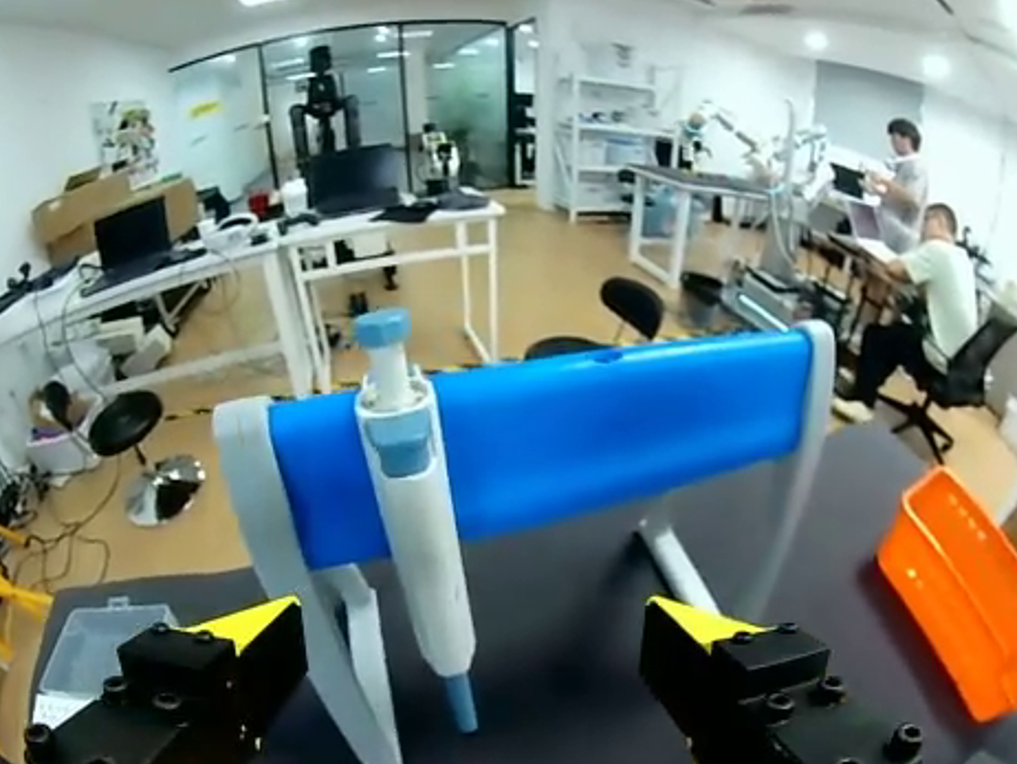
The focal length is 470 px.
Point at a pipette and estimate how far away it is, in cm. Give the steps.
Position in the image: (408, 522)
Edges: (385, 528), (454, 516)
Span in the image = √((454 - 385)² + (528 - 516)²) = 70 px
Physical span ≈ 2.3 cm
Depth = focal length · physical span / span in the image = 470 · 2.3 / 70 = 15.4 cm
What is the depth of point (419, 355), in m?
2.206
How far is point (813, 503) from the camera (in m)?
0.440
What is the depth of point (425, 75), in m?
4.230
